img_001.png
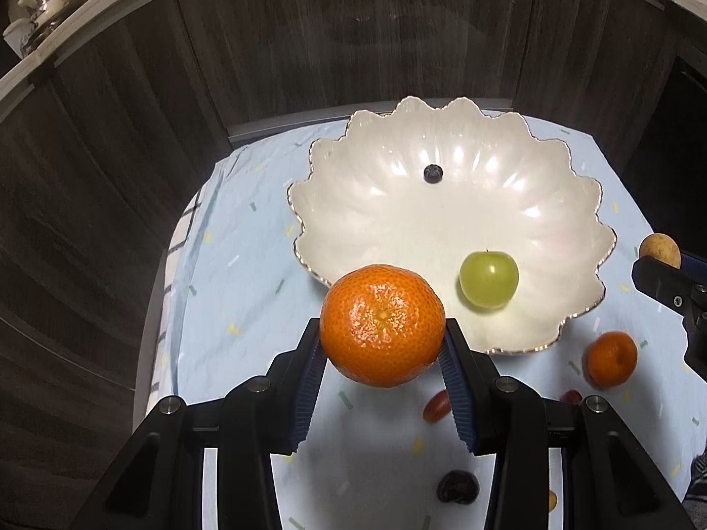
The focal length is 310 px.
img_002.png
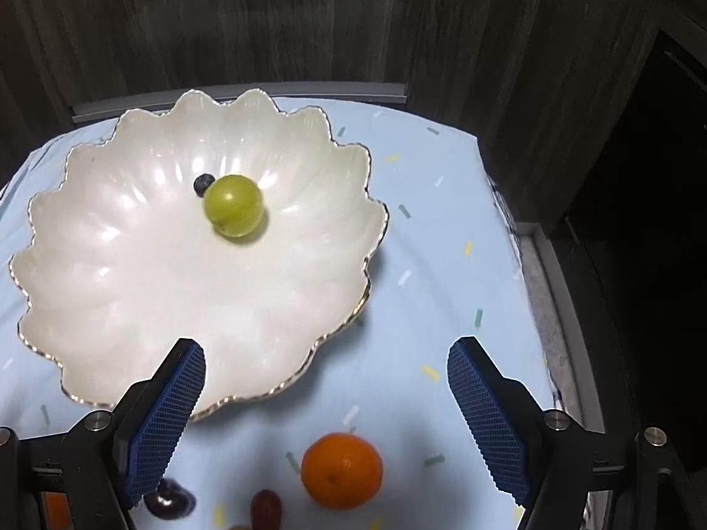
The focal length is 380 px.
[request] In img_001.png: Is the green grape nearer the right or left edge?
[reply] right
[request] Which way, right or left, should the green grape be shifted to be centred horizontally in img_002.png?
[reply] right
